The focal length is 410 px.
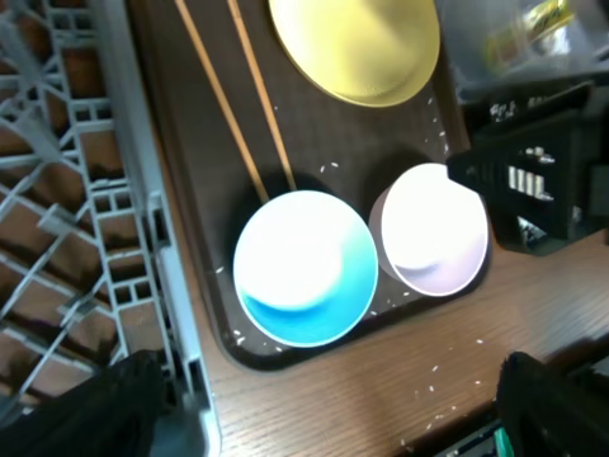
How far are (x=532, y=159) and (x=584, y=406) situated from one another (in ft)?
0.584

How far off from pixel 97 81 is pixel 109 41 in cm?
8.1

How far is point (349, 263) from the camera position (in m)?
0.357

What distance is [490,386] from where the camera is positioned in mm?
435

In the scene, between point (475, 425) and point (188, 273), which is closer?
point (188, 273)

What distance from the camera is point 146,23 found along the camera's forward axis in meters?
0.333

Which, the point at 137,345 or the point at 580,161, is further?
the point at 137,345

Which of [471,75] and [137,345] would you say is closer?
[137,345]

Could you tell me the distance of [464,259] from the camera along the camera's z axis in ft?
1.301

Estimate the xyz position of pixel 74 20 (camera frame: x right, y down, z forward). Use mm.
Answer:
(-166, -150, 304)

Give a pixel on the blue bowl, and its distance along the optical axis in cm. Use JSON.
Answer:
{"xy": [303, 265], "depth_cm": 36.1}

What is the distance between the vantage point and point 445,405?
41.2 cm

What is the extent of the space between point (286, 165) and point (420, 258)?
0.164 m

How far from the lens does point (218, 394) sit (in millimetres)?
333

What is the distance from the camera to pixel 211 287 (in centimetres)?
33.5

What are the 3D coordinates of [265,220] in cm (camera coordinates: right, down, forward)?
(-3.0, -0.7, 33.2)

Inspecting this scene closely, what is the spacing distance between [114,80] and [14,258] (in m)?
0.138

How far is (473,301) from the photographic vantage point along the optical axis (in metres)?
0.435
